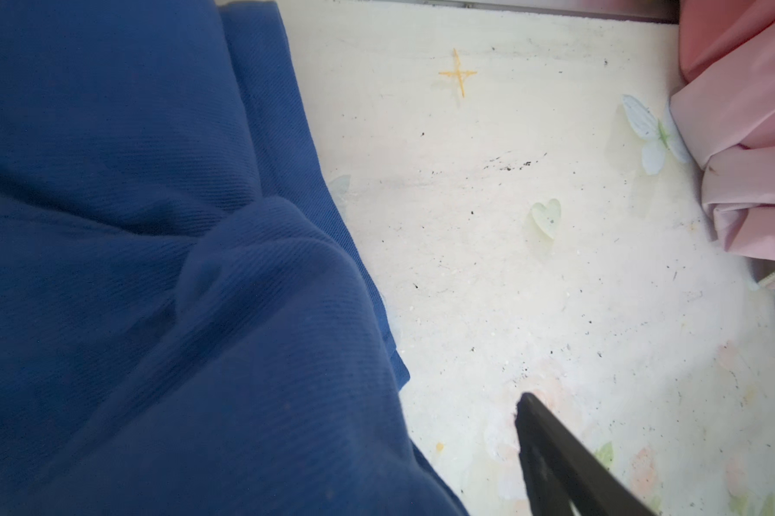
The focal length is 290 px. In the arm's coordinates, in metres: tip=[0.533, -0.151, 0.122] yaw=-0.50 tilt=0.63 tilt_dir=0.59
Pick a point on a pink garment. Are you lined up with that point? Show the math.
Pink garment: pixel (751, 111)
Going straight down, the gripper lands at: (351, 342)
Gap right in the picture: about 0.345 m
Gap up in the picture: about 0.175 m
Picture right, in the arm's axes = (cos(yaw), sin(yaw)) = (cos(-0.50), sin(-0.50)) = (0.878, -0.479)
Picture up, in the arm's axes = (-sin(yaw), cos(yaw)) = (0.479, 0.878)
Move = gap right * picture right + gap up * picture up = 0.345 * (0.878, -0.479) + 0.175 * (0.479, 0.878) = (0.387, -0.012) m
Target = tip + move = (0.533, -0.151) + (0.387, -0.012) = (0.920, -0.163) m
Distance to move = sqrt(0.387^2 + (-0.012)^2) = 0.387 m
Lined up (within 0.02 m)? 0.387 >= 0.02, so no
